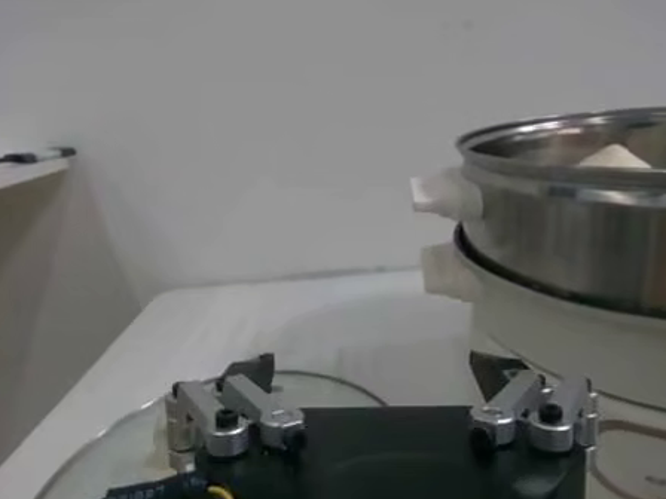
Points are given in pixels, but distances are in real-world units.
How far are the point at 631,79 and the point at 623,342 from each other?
0.53 meters

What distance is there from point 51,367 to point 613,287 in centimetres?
87.6

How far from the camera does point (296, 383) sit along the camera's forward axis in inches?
18.82

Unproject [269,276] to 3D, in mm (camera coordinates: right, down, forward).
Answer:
(-97, 42, 755)

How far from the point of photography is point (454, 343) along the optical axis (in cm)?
52.4

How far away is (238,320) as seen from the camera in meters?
0.64

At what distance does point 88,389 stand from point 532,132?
0.51 metres

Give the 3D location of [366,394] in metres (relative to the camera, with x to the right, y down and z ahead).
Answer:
(0.031, 0.133, 0.449)

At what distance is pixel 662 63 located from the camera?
622 mm

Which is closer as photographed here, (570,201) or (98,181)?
(570,201)

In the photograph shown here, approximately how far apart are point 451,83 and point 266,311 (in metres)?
0.39

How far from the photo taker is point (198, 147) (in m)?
0.70

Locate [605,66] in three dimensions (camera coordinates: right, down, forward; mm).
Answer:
(356, -239, 627)

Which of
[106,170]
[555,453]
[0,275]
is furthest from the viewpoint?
[0,275]

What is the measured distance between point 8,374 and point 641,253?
3.147 ft

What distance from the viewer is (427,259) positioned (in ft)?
1.26

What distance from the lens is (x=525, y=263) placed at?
0.28 m

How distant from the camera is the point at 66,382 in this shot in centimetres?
84.3

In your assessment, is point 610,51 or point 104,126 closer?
point 610,51

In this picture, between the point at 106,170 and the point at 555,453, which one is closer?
the point at 555,453

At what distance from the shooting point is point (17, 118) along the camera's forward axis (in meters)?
0.70

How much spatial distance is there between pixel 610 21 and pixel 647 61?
0.07 meters

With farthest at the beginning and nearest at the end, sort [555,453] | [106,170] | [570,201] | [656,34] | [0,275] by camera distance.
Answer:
[0,275] > [106,170] > [656,34] > [570,201] > [555,453]
